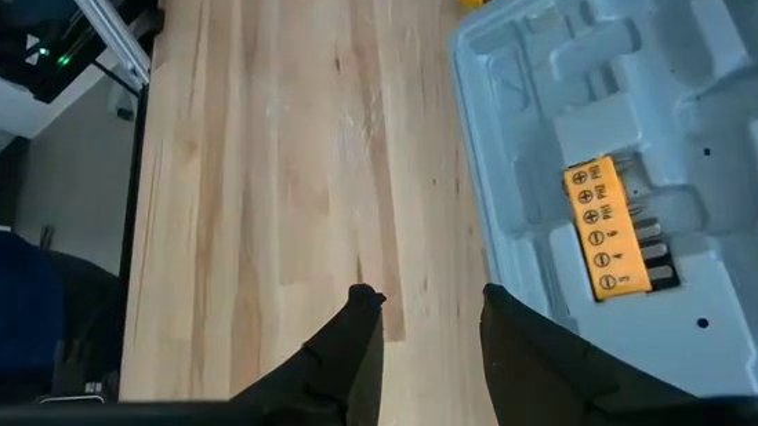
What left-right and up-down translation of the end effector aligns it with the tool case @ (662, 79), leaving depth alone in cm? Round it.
The end effector points straight at the tool case @ (662, 79) after shifting 9 cm to the right and 5 cm up.

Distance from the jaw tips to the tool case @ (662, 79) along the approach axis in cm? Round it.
For the fingertips to be even with the tool case @ (662, 79), the arm must advance 8 cm.

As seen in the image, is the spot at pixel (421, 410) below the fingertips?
Yes.

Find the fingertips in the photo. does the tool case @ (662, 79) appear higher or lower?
In the photo, the tool case @ (662, 79) appears higher than the fingertips.

